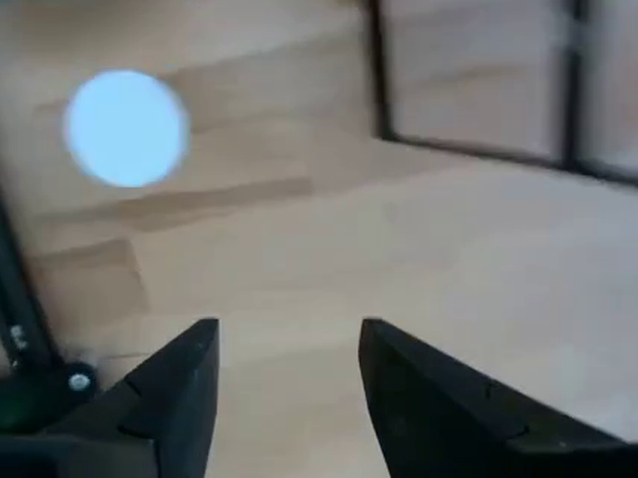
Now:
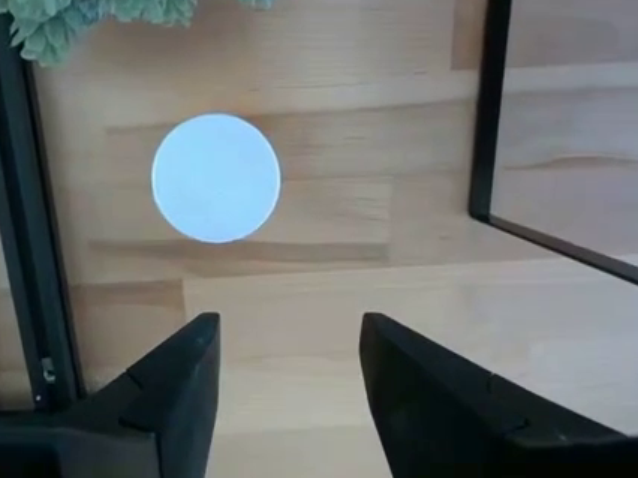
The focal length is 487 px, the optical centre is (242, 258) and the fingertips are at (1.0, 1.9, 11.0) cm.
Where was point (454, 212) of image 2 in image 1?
[362, 136]
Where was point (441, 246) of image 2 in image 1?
[356, 170]
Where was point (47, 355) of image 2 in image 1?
[15, 324]
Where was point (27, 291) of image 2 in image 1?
out of view
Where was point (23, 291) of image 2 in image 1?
out of view
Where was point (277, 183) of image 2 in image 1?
[189, 133]
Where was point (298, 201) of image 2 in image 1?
[215, 148]
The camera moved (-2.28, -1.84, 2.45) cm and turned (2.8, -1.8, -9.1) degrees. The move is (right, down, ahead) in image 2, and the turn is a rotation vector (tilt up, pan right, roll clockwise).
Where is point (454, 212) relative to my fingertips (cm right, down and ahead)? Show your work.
Same point in image 1: (362, 136)
Lens distortion: small
With the camera's turn undone = (362, 136) rotated by (-2.8, 1.8, 9.1) degrees = (393, 182)
Parallax in x = 393 - 454 = -61 px
Pixels from centre = 393 - 242 = 151 px
Depth = (focal length × move right - pixels from centre × move ahead) / parallax = (487 × (-2.28) - 151 × 2.45) / (-61) = (-1110.36 - 369.95) / (-61) = -1480.31 / (-61) = 24.3 cm
Right of the camera = (x - centre x) × depth / focal length = (454 - 242) × 24.3 / 487 = 10.6 cm
Down from the camera = (y - centre y) × depth / focal length = (212 - 258) × 24.3 / 487 = -2.3 cm
Offset = (right, down, depth) - fingertips = (10.6, -2.3, 24.3) - (1.0, 1.9, 11.0) = (9.6, -4.2, 13.3) cm
Between the fingers? no
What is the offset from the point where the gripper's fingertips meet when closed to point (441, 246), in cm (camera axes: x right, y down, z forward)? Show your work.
Same point in image 1: (356, 170)
Lens distortion: small
With the camera's turn undone = (356, 170) rotated by (-2.8, 1.8, 9.1) degrees = (382, 214)
Parallax in x = 382 - 441 = -59 px
Pixels from centre = 382 - 242 = 140 px
Depth = (focal length × move right - pixels from centre × move ahead) / parallax = (487 × (-2.28) - 140 × 2.45) / (-59) = (-1110.36 - 343) / (-59) = -1453.36 / (-59) = 24.6 cm
Right of the camera = (x - centre x) × depth / focal length = (441 - 242) × 24.6 / 487 = 10.1 cm
Down from the camera = (y - centre y) × depth / focal length = (246 - 258) × 24.6 / 487 = -0.6 cm
Offset = (right, down, depth) - fingertips = (10.1, -0.6, 24.6) - (1.0, 1.9, 11.0) = (9.1, -2.5, 13.6) cm
Between the fingers? no
